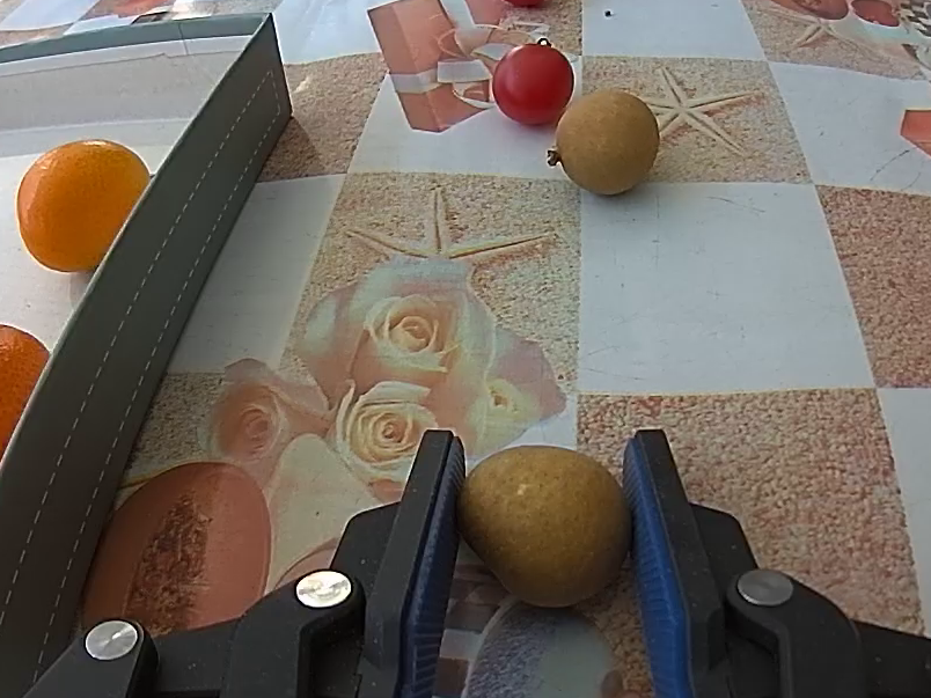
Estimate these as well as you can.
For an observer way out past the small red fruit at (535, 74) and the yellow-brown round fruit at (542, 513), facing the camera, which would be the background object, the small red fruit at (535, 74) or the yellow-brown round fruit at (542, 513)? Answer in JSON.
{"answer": "the yellow-brown round fruit"}
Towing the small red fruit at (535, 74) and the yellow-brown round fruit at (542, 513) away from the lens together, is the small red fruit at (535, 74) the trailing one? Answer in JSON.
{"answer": "no"}
